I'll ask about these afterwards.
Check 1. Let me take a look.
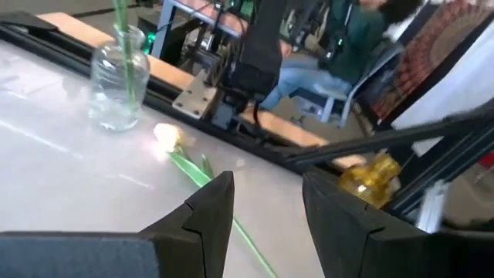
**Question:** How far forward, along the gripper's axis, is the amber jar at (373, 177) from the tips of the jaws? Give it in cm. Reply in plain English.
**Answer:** Approximately 19.5 cm.

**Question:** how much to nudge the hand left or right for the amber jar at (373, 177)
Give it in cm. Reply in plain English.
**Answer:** 15.4 cm right, more or less.

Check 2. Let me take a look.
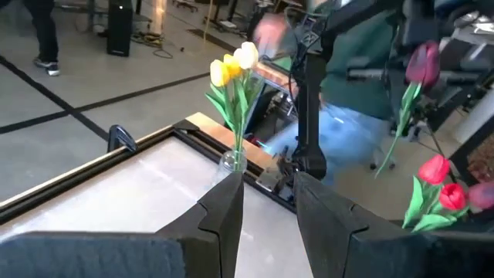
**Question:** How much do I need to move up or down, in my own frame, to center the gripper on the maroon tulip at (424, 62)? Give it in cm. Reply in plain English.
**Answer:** Just 4.0 cm up.

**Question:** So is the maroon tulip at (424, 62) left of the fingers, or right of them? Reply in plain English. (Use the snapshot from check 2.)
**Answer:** Easy: right.

